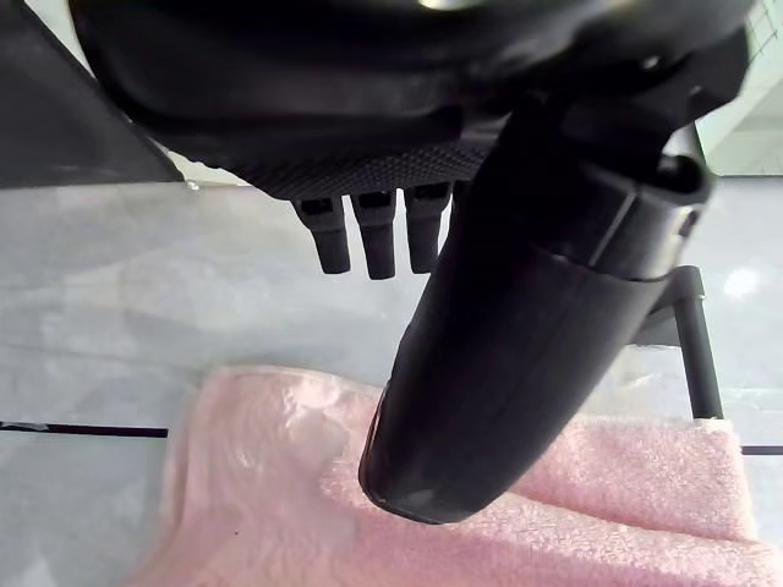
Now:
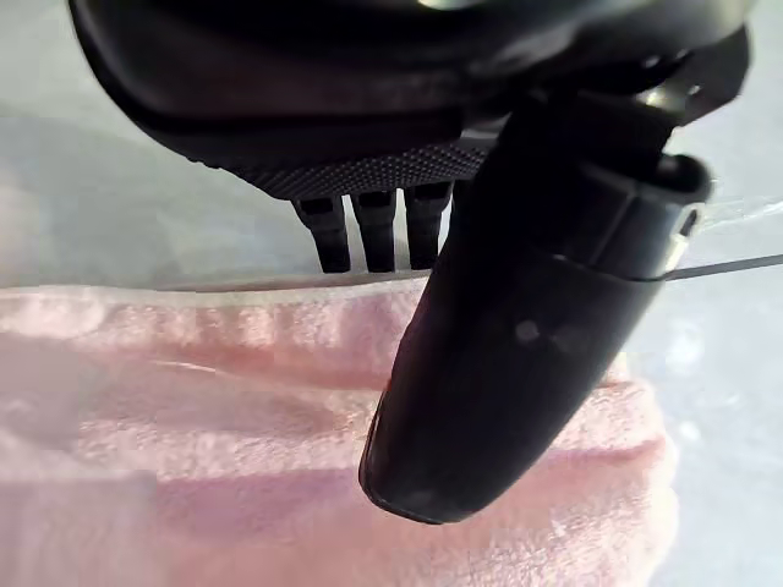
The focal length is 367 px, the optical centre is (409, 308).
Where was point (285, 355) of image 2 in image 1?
hidden
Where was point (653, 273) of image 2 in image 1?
on the gripper
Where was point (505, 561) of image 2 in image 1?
out of view
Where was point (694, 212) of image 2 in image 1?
on the gripper
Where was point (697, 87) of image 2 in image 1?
on the gripper
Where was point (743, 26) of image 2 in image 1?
on the gripper
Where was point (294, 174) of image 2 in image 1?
on the gripper
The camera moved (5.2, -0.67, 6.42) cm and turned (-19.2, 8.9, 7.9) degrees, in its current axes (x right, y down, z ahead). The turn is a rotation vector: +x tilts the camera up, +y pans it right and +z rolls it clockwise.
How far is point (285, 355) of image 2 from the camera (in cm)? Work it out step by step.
In image 1: hidden, so can't triangulate
Estimated depth ≈ 16.1 cm
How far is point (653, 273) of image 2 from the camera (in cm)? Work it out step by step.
In image 1: it moves with the camera, so can't triangulate
Estimated depth ≈ 4.2 cm
